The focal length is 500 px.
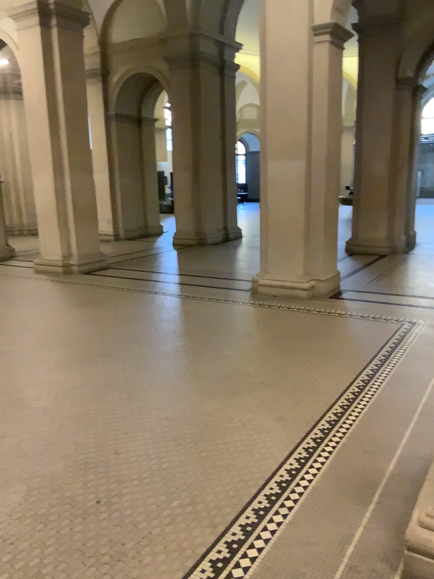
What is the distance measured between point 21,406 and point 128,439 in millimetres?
947

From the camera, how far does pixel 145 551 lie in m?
2.09

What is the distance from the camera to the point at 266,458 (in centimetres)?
277

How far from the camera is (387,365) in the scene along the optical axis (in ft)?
13.2

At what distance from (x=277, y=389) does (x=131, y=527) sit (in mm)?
1676

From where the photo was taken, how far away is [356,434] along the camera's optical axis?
118 inches

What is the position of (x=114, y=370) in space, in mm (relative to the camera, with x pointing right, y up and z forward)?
(-833, -661, 4080)

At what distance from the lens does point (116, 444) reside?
2938mm

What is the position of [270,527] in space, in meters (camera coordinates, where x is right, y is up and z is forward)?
(0.24, -1.05, 2.22)

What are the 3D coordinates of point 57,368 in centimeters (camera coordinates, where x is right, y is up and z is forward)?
(-132, -65, 415)

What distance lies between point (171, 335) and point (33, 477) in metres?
2.44

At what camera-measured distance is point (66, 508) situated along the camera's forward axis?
2.37 m

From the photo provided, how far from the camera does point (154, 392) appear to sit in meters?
3.66

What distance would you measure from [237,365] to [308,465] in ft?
4.94

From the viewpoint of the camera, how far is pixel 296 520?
227 cm

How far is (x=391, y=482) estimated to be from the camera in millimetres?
2524

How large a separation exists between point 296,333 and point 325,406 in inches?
62.2

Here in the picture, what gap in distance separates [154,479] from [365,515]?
1.04m
